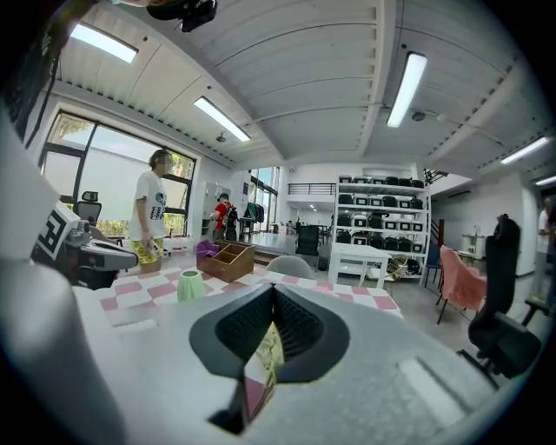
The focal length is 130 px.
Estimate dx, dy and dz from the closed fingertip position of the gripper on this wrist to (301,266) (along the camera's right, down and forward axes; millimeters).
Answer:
(179, 249, 697)

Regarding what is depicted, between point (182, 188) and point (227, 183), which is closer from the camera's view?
point (182, 188)

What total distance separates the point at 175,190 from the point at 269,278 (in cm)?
361.3

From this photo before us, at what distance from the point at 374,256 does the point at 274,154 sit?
134.35 inches

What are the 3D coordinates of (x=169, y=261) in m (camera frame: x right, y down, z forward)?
(-2.155, 0.861, 2.204)

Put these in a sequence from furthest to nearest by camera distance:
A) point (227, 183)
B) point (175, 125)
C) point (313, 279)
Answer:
point (227, 183) → point (175, 125) → point (313, 279)

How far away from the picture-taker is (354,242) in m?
2.325

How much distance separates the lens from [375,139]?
210.8 centimetres

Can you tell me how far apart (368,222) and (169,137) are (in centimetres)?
457.4

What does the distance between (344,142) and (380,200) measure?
149.5cm

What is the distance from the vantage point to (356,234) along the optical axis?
7.889 feet

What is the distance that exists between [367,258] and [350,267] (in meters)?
1.519

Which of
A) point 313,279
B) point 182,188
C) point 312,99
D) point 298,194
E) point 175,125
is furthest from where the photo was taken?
point 298,194

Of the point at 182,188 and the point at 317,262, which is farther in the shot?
the point at 182,188

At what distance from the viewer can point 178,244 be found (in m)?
2.535

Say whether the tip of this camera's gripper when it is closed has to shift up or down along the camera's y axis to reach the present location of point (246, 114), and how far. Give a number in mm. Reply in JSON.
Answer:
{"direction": "up", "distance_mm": 1745}

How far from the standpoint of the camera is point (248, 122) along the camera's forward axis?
7.245ft

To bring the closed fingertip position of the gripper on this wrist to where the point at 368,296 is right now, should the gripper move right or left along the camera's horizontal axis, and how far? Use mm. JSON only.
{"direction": "right", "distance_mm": 323}

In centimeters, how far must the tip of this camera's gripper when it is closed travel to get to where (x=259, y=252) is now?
356.8

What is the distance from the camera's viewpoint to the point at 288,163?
3.415 m

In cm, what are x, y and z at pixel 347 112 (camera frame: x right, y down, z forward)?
(120.6, -178.6, 167.0)

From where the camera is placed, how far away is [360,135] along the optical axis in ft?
6.973

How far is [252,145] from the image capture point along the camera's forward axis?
10.209ft

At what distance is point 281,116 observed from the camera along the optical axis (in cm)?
201.0

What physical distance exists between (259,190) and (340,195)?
3717 millimetres

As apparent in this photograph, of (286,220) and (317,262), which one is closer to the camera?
(317,262)

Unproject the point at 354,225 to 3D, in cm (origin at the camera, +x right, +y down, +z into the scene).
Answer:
(153.5, 12.1, 229.2)
